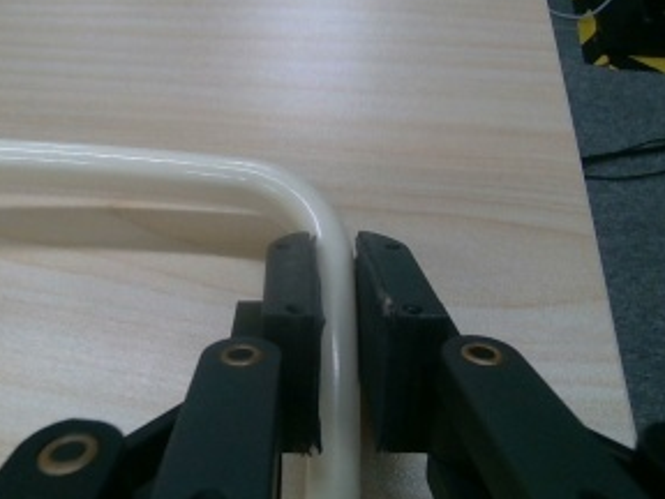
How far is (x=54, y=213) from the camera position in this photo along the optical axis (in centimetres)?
13.0

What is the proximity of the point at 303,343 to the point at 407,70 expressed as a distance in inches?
4.76

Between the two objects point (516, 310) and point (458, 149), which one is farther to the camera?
point (458, 149)

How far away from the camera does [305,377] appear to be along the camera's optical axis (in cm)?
7.4

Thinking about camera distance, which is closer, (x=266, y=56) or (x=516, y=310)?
(x=516, y=310)

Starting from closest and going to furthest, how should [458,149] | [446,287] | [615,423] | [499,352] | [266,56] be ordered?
[499,352] → [615,423] → [446,287] → [458,149] → [266,56]

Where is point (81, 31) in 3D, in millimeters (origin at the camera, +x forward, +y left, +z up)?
(178, 94, 82)

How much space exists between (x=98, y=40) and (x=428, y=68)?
119 mm

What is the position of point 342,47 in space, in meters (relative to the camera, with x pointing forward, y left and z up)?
(0.172, -0.003, 0.070)

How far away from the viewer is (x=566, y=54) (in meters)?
1.184

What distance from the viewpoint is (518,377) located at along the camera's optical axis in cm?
6.7

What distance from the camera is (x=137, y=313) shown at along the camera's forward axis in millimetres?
119

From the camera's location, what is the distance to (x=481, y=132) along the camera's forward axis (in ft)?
0.497

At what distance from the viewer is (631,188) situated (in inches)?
38.59

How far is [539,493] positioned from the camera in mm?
49

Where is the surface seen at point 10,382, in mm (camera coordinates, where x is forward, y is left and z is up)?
(109, 74, -31)

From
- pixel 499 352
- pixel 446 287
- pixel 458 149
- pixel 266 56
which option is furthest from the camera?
pixel 266 56

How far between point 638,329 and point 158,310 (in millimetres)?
894

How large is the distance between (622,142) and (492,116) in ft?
3.426

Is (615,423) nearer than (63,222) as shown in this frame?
Yes

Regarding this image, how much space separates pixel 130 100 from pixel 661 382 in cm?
87.8

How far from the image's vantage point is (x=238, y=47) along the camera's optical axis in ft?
0.566
